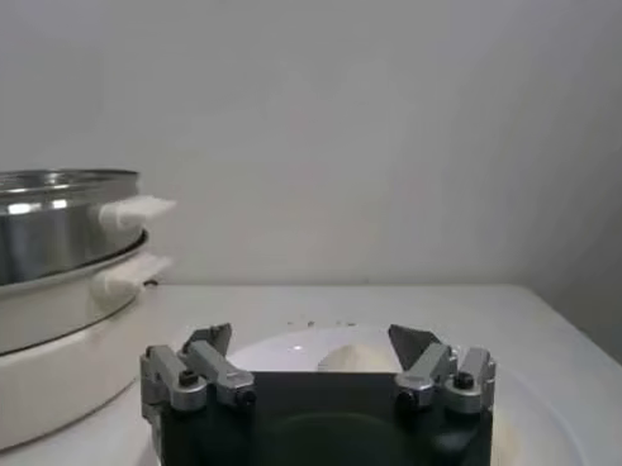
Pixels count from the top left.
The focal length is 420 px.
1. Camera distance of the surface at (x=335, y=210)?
Approximately 698 millimetres.
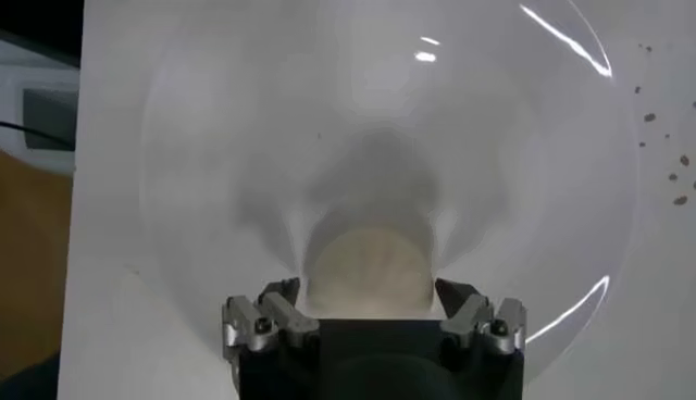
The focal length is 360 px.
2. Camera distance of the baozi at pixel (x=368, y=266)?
Approximately 234 millimetres.
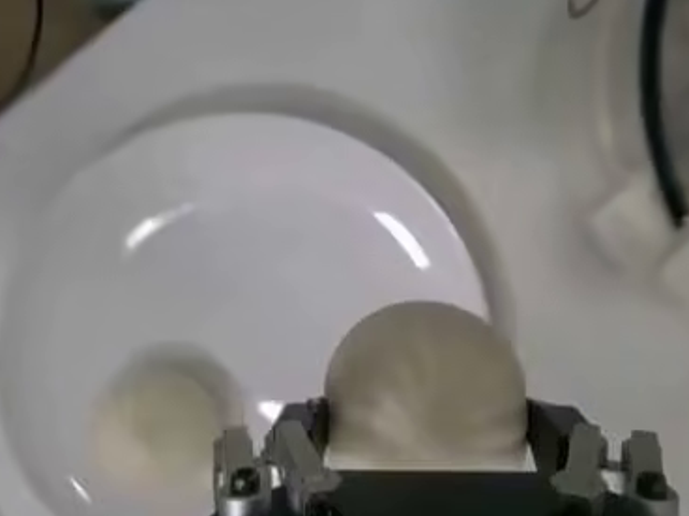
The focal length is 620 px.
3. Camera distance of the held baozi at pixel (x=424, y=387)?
Approximately 226 millimetres.
